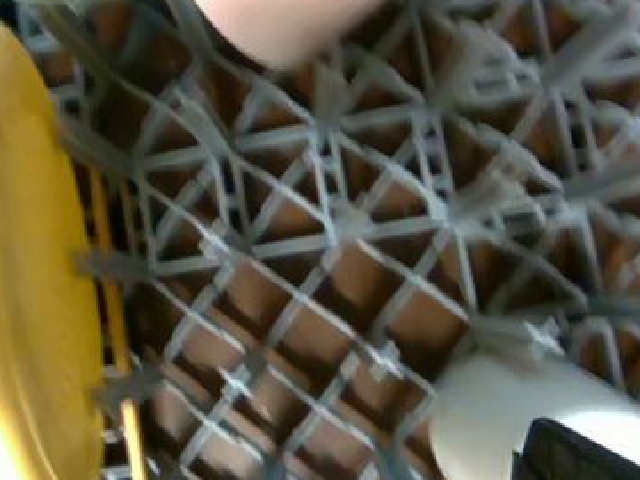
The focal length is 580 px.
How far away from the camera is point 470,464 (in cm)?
23.2

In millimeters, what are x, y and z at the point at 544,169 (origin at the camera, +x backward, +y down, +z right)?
(-292, -33, 103)

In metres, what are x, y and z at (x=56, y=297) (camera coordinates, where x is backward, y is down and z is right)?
(-0.177, 0.019, -0.086)

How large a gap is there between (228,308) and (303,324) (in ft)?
0.128

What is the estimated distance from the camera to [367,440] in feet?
0.948

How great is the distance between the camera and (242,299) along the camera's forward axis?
0.964 ft

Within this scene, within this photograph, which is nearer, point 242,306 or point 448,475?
point 448,475

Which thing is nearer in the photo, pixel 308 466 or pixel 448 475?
pixel 448 475

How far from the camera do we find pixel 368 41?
11.72 inches

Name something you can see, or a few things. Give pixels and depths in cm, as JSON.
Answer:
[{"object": "rack", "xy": [408, 214], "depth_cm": 29.2}, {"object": "cup", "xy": [482, 420], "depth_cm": 22.9}]

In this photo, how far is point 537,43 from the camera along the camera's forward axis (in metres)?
0.296

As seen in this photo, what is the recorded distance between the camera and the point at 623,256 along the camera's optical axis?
0.290 m

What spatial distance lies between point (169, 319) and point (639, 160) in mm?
234

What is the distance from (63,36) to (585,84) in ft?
0.789

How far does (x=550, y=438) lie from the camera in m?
0.093

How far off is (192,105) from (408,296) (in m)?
0.145

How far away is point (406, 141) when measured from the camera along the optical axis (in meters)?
0.292
